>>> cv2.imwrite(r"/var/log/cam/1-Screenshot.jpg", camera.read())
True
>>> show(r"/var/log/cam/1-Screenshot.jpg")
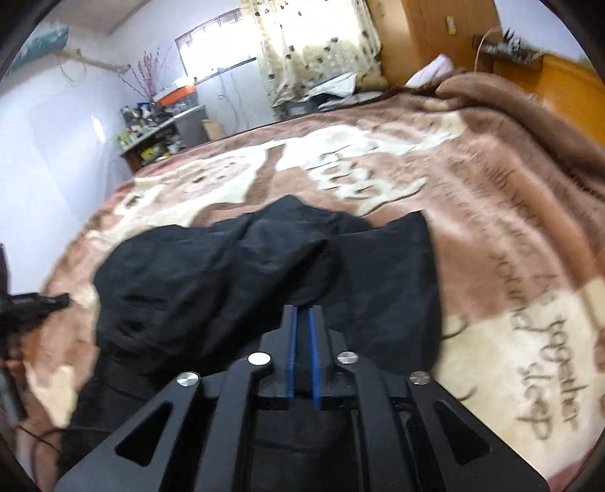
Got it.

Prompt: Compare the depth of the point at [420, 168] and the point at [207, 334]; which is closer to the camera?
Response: the point at [207, 334]

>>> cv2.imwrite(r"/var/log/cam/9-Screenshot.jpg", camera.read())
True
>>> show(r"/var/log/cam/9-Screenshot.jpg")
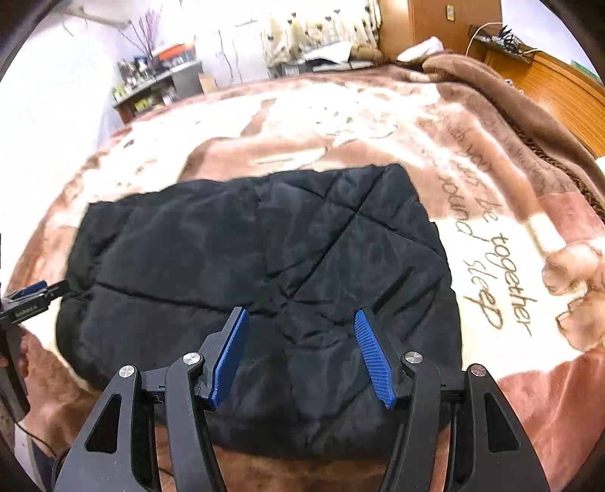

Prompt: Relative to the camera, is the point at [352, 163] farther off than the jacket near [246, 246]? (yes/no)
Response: yes

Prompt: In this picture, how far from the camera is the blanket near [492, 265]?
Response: 0.224 m

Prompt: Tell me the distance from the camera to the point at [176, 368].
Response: 0.066 m

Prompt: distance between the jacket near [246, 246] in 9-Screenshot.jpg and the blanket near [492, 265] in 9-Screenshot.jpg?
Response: 0.290 m

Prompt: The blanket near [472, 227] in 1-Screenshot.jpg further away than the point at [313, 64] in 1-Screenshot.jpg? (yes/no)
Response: no

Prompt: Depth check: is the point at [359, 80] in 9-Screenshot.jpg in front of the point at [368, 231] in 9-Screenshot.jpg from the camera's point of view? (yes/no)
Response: no

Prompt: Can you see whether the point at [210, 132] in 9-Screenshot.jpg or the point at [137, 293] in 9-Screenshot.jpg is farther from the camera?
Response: the point at [210, 132] in 9-Screenshot.jpg

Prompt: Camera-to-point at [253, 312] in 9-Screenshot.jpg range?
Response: 0.161 m

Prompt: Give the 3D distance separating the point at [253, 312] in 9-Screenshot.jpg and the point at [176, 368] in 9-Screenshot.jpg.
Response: 0.095 m

